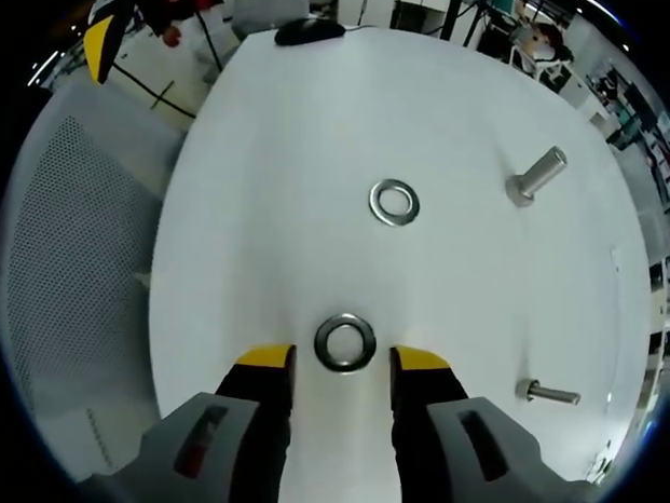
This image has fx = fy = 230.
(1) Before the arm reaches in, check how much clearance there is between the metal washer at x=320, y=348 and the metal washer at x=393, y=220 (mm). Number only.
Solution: 60
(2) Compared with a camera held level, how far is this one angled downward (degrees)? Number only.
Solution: 74
